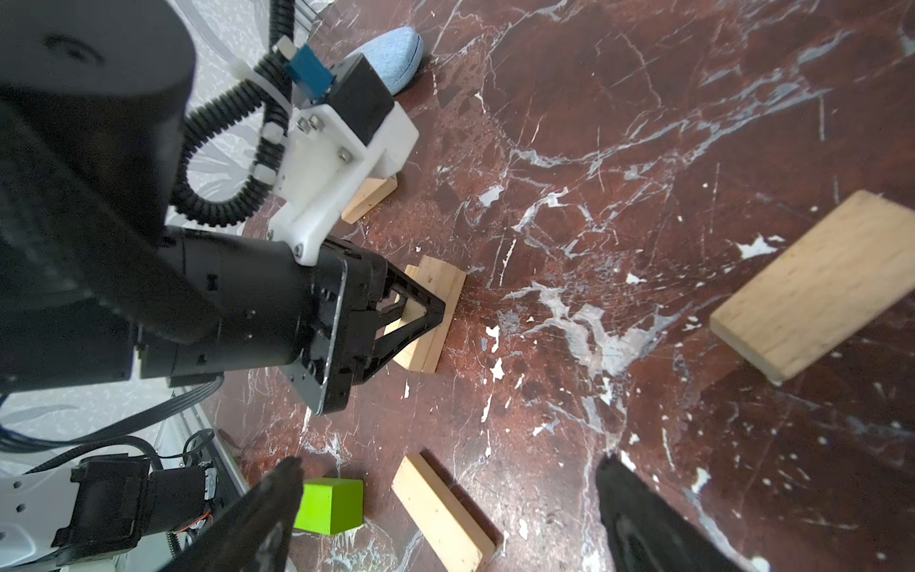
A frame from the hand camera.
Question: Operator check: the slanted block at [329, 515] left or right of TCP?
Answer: My answer: left.

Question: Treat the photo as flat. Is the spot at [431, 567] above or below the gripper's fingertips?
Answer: In the photo, the spot at [431, 567] is below the gripper's fingertips.

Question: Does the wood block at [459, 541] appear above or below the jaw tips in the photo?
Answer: The wood block at [459, 541] appears below the jaw tips in the photo.

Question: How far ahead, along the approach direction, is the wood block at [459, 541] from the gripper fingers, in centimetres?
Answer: Estimated 4.3cm.

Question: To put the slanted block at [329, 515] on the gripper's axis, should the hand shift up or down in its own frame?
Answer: Move down.

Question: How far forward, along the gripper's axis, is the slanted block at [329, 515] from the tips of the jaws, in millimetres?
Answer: The slanted block at [329, 515]: 81mm.

